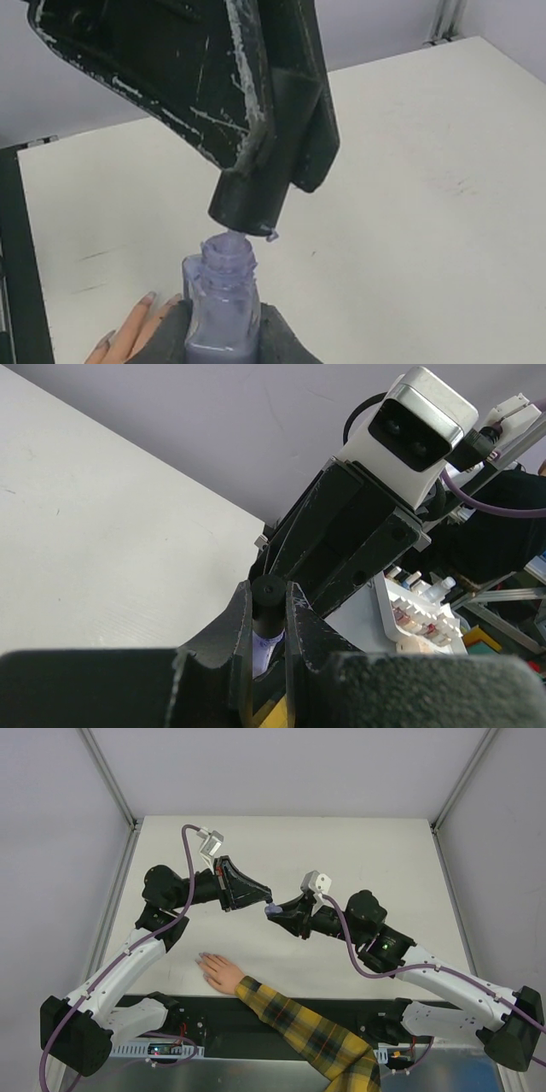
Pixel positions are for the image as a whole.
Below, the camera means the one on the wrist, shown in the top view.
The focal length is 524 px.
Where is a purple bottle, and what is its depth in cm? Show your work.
Position in the image: (221, 359)
Endpoints: (188, 332), (259, 330)
Apparent size = √((259 - 188)² + (332 - 330)²) = 71 px
Real size ≈ 1.7 cm
Depth = focal length · real size / apparent size = 524 · 1.7 / 71 = 12.5 cm
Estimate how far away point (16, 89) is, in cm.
68.8
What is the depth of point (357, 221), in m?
0.567
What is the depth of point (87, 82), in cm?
71.5
